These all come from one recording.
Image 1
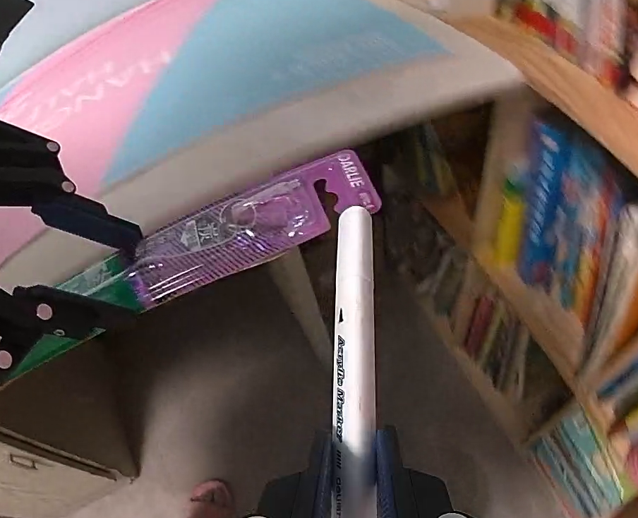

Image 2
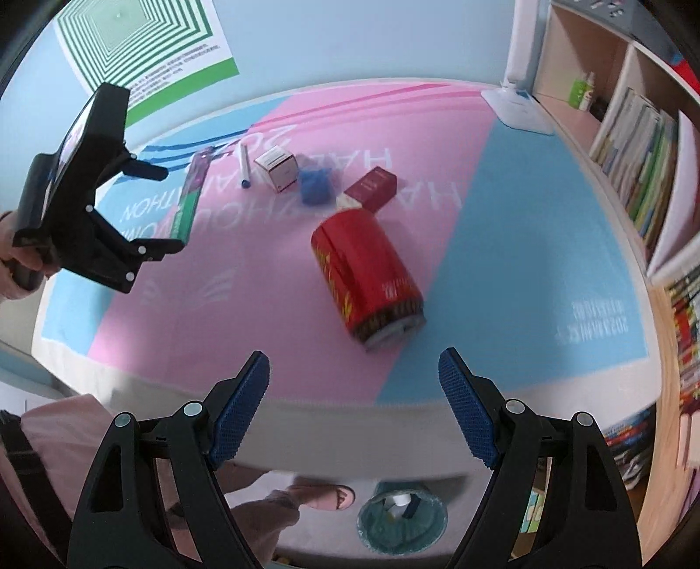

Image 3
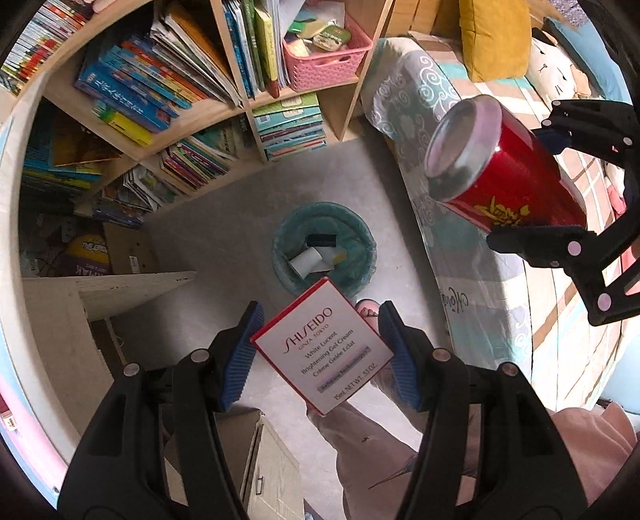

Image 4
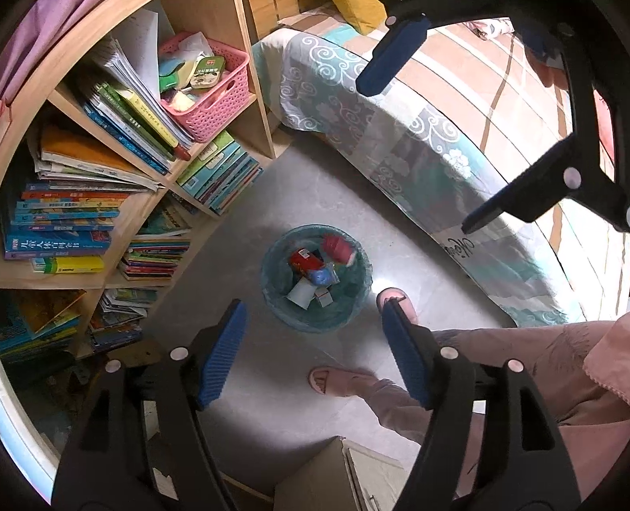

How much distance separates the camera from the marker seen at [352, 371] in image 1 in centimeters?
13.0cm
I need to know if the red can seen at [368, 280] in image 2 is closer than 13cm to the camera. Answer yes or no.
no
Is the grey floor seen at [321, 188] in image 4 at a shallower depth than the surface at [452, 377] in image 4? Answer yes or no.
no
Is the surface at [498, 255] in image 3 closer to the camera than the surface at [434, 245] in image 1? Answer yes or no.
yes
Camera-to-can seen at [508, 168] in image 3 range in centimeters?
7.2cm
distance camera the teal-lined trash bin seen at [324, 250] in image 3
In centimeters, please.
76.4cm
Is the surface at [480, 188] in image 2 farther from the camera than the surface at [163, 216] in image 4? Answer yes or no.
no
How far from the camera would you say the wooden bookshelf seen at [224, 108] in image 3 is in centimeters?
46.2cm
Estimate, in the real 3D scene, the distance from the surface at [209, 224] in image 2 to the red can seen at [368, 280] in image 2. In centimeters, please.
25.9cm
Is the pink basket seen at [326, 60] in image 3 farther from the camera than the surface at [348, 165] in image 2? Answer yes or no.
yes
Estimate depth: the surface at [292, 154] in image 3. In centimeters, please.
84.5cm
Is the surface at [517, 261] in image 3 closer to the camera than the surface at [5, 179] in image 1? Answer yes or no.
no
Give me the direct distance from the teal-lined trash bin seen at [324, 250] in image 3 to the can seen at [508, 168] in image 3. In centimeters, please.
69.5cm
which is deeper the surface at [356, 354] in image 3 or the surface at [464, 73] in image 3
the surface at [464, 73] in image 3
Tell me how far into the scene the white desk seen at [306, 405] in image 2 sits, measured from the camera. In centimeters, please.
21.8cm
